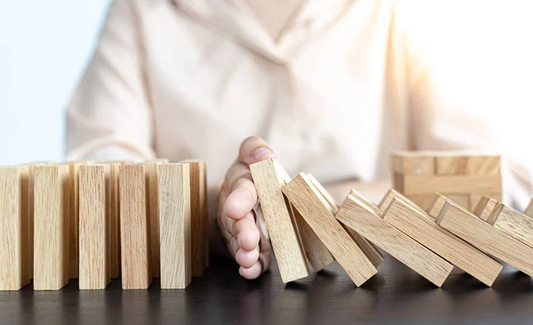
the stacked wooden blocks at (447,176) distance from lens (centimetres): 61.6
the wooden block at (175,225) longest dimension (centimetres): 6.9
